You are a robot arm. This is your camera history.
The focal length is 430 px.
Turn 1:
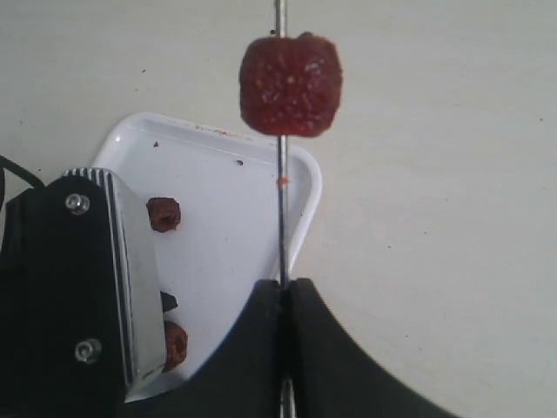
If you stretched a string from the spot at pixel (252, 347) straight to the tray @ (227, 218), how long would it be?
Somewhere around 20.3 cm.
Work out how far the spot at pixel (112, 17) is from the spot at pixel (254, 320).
Roughly 42.0 cm.
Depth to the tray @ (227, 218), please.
Close to 28.3 cm.
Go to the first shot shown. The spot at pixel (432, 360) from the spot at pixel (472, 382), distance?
Roughly 1.9 cm.
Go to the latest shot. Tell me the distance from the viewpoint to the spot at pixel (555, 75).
It's roughly 23.7 cm from the lens.
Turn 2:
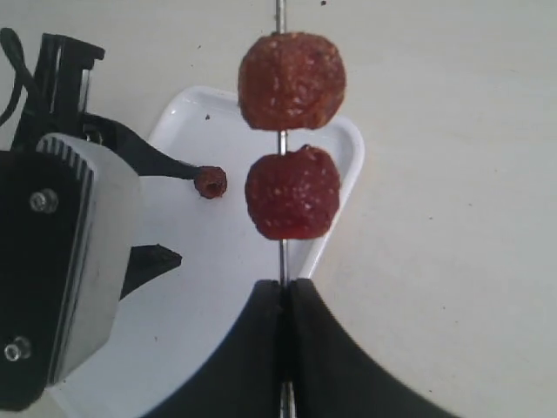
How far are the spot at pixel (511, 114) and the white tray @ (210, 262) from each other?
The distance is about 20.1 cm.
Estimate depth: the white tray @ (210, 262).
It's 29.1 cm away.
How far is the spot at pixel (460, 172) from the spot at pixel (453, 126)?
2.9 cm or so.
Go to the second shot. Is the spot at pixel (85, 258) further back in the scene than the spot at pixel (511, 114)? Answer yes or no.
No
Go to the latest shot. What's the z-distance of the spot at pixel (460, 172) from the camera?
The depth is 23.1 cm.
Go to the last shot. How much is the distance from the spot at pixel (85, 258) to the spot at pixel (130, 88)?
Straight line: 33.1 cm.
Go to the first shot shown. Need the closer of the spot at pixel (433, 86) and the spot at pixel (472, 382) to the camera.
The spot at pixel (472, 382) sits closer.
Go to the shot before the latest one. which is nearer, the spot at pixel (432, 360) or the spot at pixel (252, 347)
The spot at pixel (252, 347) is nearer the lens.
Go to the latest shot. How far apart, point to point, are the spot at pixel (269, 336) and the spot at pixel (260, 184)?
Close to 3.6 cm.
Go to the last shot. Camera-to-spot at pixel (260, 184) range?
Approximately 10.6 cm.
